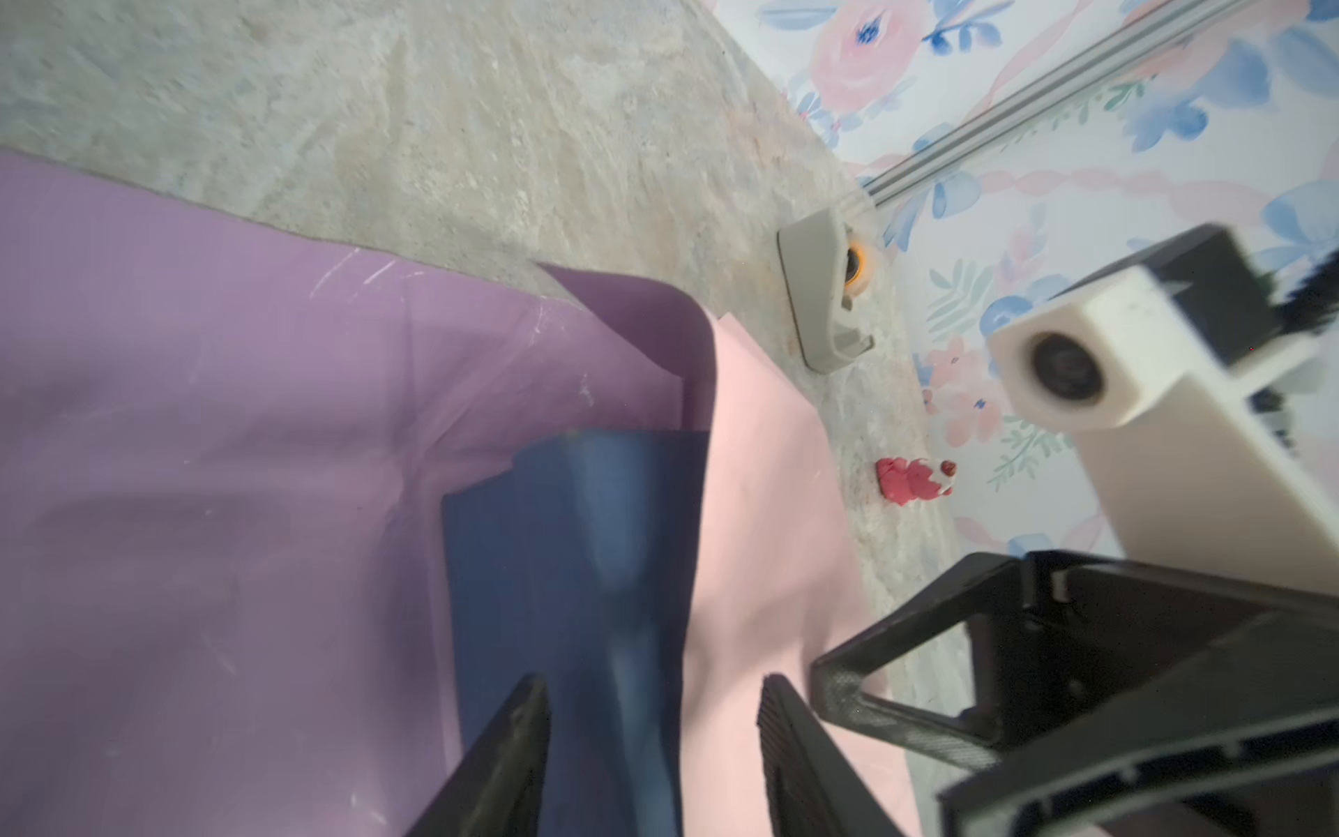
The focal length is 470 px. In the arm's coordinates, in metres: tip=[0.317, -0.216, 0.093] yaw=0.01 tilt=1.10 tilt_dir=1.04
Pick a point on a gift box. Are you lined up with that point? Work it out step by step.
Gift box: pixel (565, 579)
Where the gripper would land if lowered vertically: (652, 690)
Error right in the image ≈ -0.016 m
Error up in the image ≈ 0.020 m
Image right, in the arm's axes = (cos(yaw), sin(yaw)) = (cos(0.01), sin(0.01)) = (1.000, 0.010)
Image up, in the arm's axes = (-sin(yaw), cos(yaw)) = (-0.010, 1.000)
Move = error right × image right + error up × image up = -0.016 × (1.000, 0.010) + 0.020 × (-0.010, 1.000) = (-0.016, 0.020) m
Target = tip + move = (0.317, -0.216) + (-0.016, 0.020) = (0.301, -0.196) m
Length of the move = √((-0.016)² + 0.020²) = 0.026 m
Lined up (within 0.02 m)? 0.026 ≥ 0.02, so no
